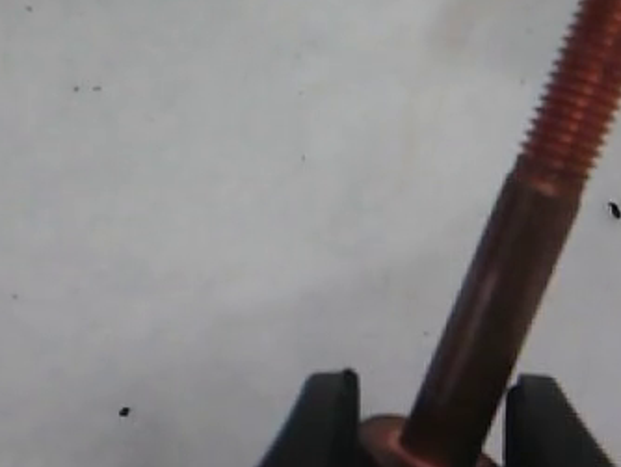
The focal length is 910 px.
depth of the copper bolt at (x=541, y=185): 10 cm.
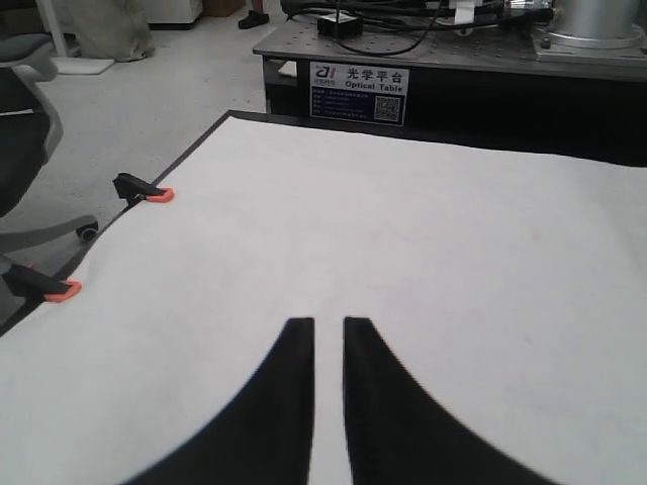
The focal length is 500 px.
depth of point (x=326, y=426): 25 cm.
